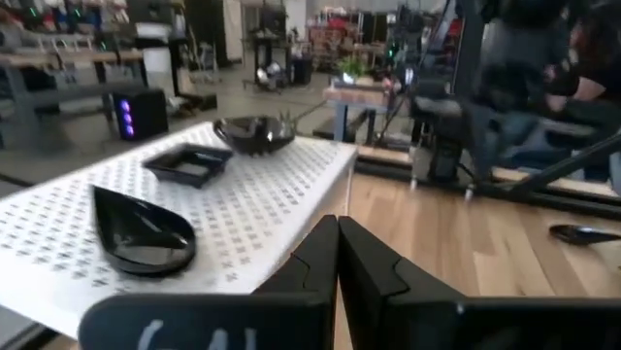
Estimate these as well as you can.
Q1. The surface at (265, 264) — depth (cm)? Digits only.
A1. 19.9

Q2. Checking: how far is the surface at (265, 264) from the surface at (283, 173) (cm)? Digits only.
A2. 14.1

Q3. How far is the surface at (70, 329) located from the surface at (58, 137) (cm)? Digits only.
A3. 384.8

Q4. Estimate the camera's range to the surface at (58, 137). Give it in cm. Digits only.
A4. 311.1

